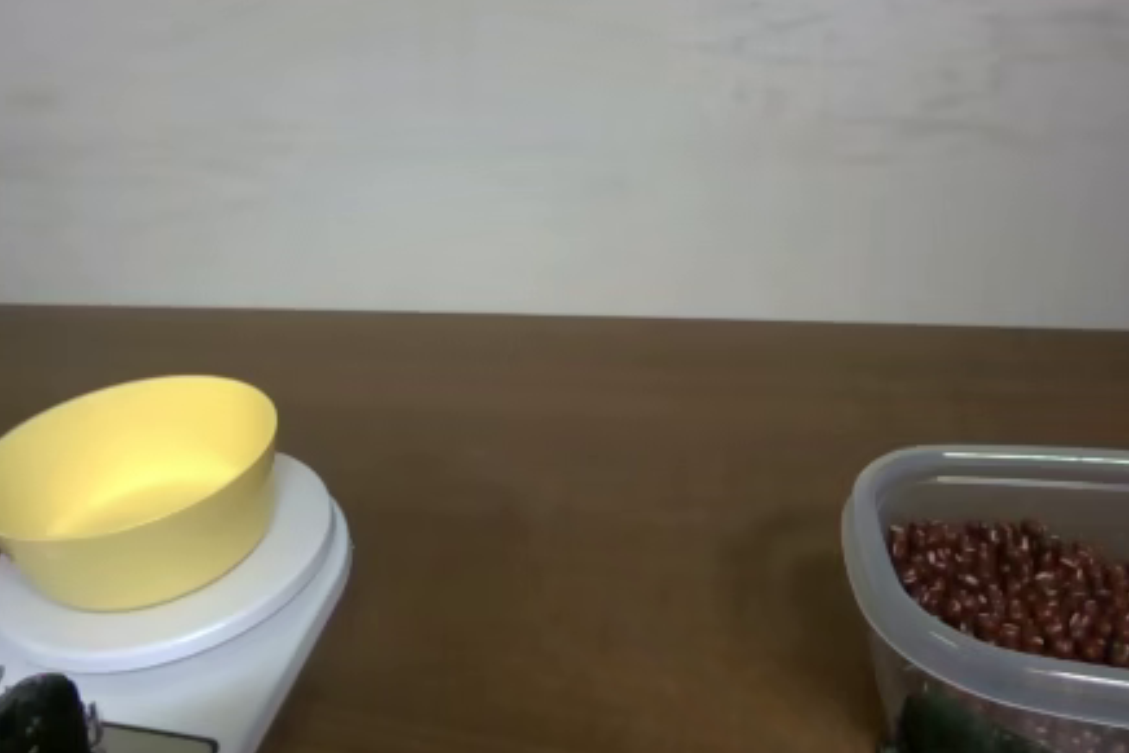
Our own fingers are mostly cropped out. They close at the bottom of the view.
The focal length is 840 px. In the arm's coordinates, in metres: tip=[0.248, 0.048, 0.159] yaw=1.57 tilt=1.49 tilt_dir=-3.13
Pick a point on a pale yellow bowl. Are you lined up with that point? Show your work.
Pale yellow bowl: pixel (120, 492)
Where the gripper would land if it went straight down: below the image
Offset right in the image ~ -0.184 m
Offset up in the image ~ 0.250 m
Image right, in the arm's axes = (cos(yaw), sin(yaw)) = (cos(1.57), sin(1.57)) = (0.001, 1.000)
Image up, in the arm's axes = (-sin(yaw), cos(yaw)) = (-1.000, 0.001)
Move = offset right * image right + offset up * image up = -0.184 * (0.001, 1.000) + 0.250 * (-1.000, 0.001) = (-0.250, -0.184) m
Target = tip + move = (0.248, 0.048) + (-0.250, -0.184) = (-0.002, -0.136) m
Distance to move = sqrt((-0.250)**2 + (-0.184)**2) = 0.310 m
Lined up (within 0.02 m)? 0.310 >= 0.02, so no
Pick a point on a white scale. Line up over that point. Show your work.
White scale: pixel (187, 663)
Where the gripper would land if it went straight down: below the image
Offset right in the image ~ -0.128 m
Offset up in the image ~ 0.162 m
Image right, in the arm's axes = (cos(yaw), sin(yaw)) = (cos(1.57), sin(1.57)) = (0.001, 1.000)
Image up, in the arm's axes = (-sin(yaw), cos(yaw)) = (-1.000, 0.001)
Move = offset right * image right + offset up * image up = -0.128 * (0.001, 1.000) + 0.162 * (-1.000, 0.001) = (-0.162, -0.128) m
Target = tip + move = (0.248, 0.048) + (-0.162, -0.128) = (0.086, -0.080) m
Distance to move = sqrt((-0.162)**2 + (-0.128)**2) = 0.206 m
Lined up to begin with (within 0.02 m)? 0.206 >= 0.02, so no
